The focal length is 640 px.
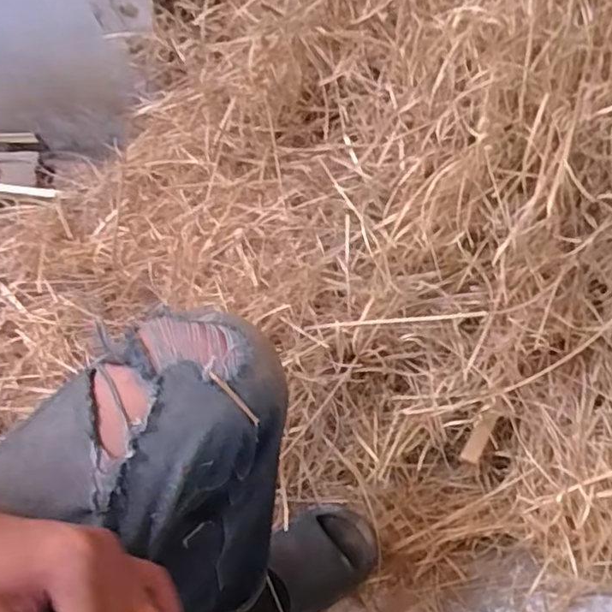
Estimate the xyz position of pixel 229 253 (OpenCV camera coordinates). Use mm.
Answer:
(-91, -59, 807)

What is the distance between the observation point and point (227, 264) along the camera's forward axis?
2.692ft

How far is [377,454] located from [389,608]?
0.21 m

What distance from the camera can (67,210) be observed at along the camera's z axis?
1.19 metres

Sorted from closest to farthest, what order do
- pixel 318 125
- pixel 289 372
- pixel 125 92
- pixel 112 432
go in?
pixel 112 432 → pixel 289 372 → pixel 318 125 → pixel 125 92

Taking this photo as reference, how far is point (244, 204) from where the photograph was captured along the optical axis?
2.785ft

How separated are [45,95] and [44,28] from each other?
13.1cm

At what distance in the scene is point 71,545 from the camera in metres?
0.33

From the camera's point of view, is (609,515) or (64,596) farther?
(609,515)

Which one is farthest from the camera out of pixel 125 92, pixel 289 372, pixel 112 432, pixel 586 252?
pixel 125 92

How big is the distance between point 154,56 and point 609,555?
999 millimetres

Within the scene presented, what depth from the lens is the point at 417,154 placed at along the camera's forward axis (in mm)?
712

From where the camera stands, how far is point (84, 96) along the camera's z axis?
4.101ft

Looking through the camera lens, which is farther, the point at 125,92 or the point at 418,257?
the point at 125,92

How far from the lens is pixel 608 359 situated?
2.599 ft

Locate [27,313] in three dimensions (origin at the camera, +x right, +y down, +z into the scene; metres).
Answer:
(-0.430, 0.018, 1.027)

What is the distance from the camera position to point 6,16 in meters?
1.17

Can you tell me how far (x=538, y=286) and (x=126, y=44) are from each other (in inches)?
31.24

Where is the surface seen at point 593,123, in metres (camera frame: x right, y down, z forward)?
(0.288, -0.177, 0.668)

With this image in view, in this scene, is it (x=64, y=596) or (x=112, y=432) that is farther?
(x=112, y=432)

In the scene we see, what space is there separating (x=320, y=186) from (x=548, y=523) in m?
0.50

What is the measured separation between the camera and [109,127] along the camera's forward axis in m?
1.28

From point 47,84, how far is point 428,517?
100.9cm
